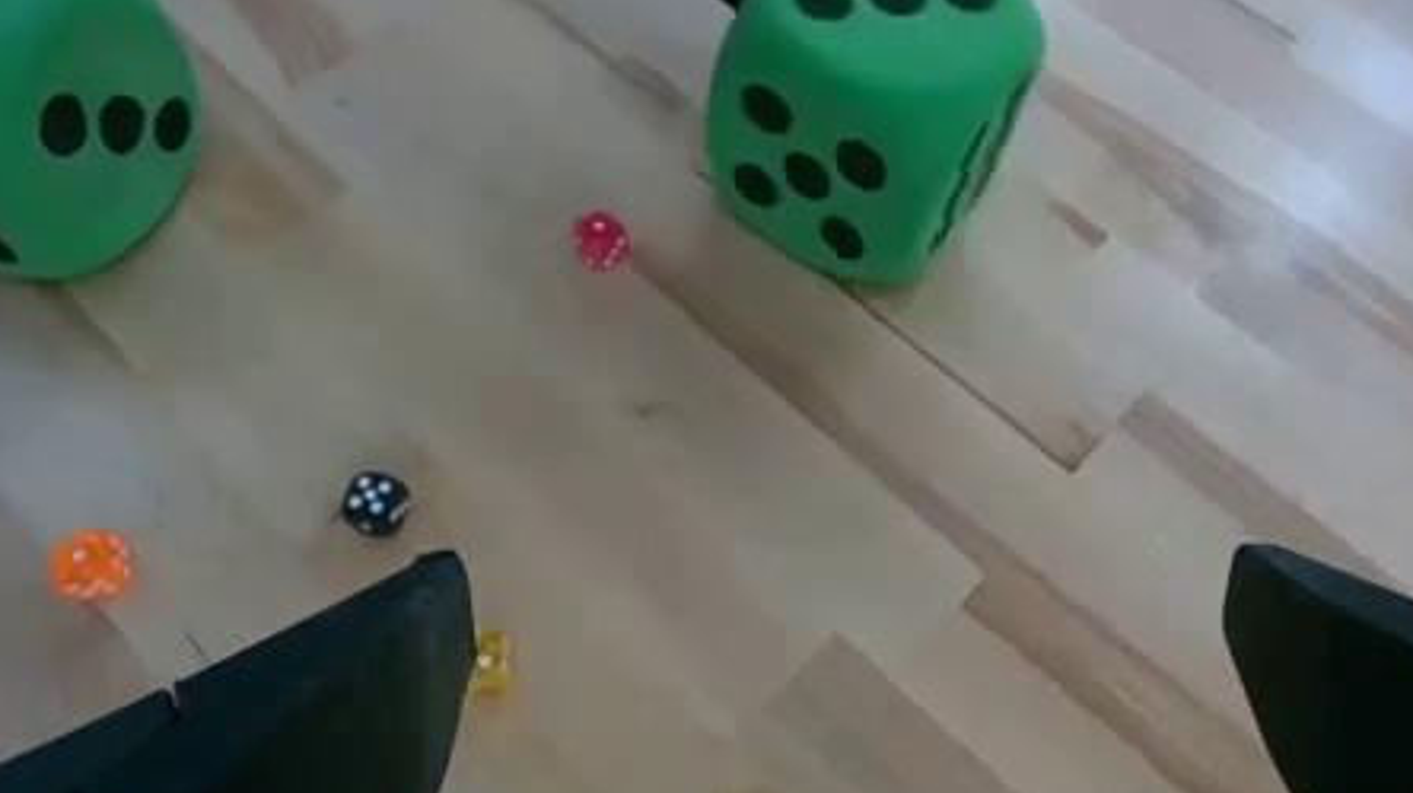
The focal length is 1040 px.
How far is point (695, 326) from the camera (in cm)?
33.2
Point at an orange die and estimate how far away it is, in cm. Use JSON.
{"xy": [90, 555], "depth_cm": 26.9}
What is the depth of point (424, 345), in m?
0.320
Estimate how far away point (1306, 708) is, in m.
0.094
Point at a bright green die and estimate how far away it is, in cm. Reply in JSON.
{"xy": [883, 52], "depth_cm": 26.5}
